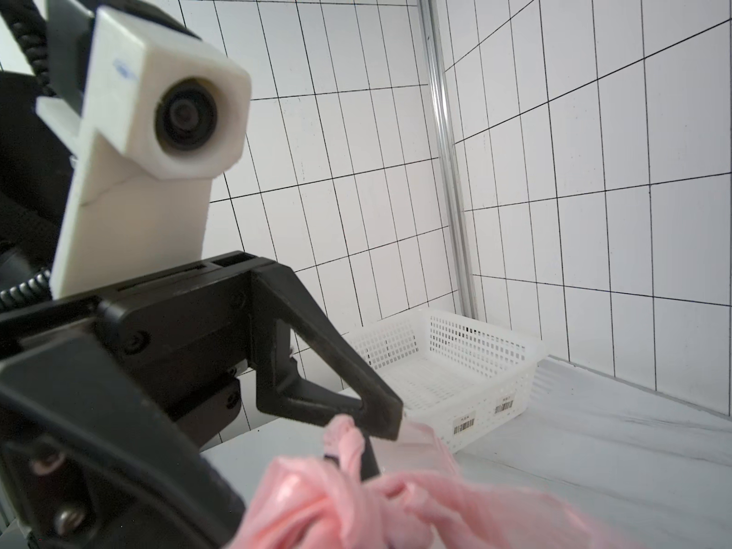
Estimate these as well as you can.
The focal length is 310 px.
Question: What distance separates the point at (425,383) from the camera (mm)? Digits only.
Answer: 635

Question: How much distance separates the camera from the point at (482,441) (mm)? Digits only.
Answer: 467

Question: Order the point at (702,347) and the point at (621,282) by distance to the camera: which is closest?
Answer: point at (702,347)

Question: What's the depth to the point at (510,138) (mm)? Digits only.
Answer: 666

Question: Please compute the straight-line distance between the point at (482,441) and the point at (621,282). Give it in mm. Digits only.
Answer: 344

